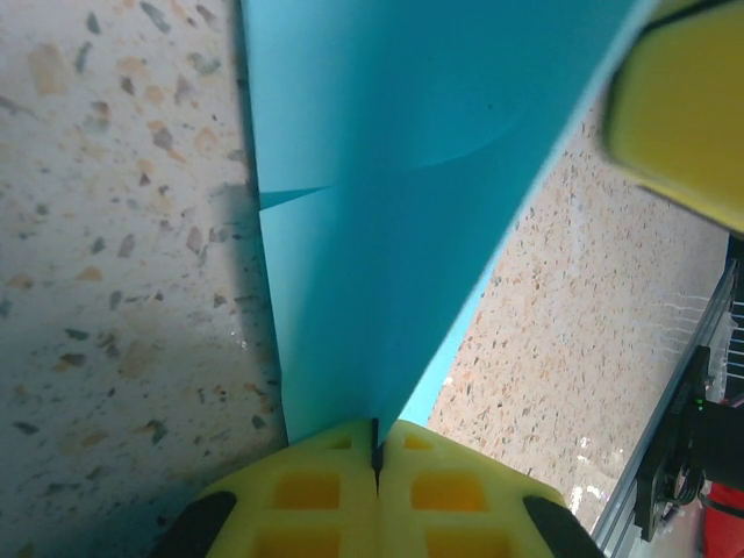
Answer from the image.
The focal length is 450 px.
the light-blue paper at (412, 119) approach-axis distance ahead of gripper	2 centimetres.
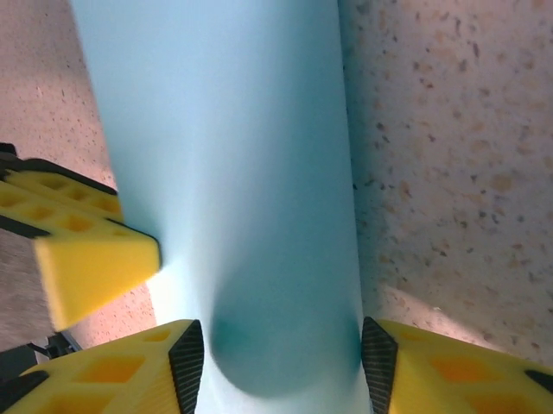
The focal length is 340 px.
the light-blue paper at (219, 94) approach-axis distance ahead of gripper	2 centimetres.
